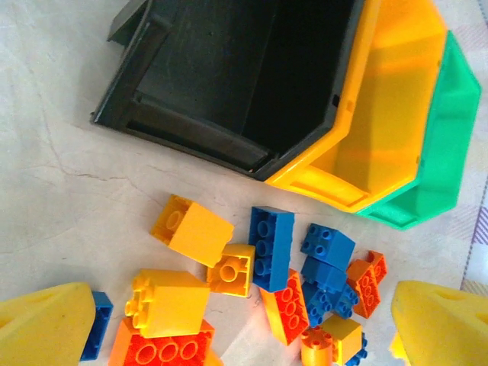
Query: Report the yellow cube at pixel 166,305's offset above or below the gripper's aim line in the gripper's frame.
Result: 0.073 m down
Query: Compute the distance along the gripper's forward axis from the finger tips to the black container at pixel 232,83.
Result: 0.168 m
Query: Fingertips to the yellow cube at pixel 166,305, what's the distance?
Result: 0.106 m
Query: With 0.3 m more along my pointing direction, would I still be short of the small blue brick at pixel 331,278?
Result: no
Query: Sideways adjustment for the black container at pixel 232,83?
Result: 0.005 m left
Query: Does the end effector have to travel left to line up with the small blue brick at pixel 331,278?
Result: no
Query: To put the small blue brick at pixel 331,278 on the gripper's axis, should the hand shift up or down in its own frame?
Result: down
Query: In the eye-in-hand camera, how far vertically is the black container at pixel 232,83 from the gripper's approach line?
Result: 0.042 m up
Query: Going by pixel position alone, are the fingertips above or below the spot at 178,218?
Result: below
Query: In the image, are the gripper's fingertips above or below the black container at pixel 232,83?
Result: below
